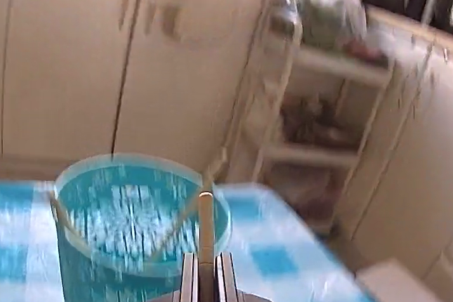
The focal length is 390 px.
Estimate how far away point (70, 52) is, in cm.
105.8
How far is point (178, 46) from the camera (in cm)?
111.8
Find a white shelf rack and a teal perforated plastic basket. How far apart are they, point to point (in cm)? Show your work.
White shelf rack: pixel (278, 56), depth ~ 101.7 cm
Teal perforated plastic basket: pixel (123, 202), depth ~ 33.7 cm
Offset across the image ~ 43.3 cm
Depth offset = 101.7 - 33.7 = 68.0 cm
Distance = sqrt(offset across the image**2 + depth offset**2) = sqrt(43.3**2 + 68.0**2) = 80.6 cm
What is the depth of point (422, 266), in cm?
90.1
